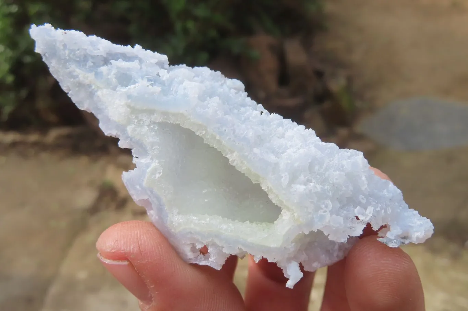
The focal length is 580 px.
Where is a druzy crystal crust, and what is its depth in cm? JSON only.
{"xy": [226, 162], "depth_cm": 12.8}
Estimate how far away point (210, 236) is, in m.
0.120
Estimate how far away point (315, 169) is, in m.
0.117
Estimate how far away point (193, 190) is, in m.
0.126
